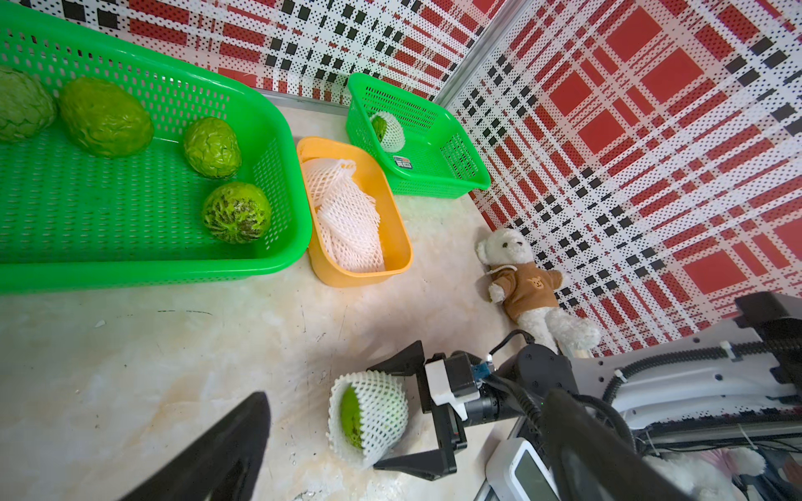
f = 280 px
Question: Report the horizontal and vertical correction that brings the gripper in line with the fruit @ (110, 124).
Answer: Left by 305 mm, then up by 63 mm.

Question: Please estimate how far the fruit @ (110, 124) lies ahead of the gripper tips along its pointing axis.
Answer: 251 mm.

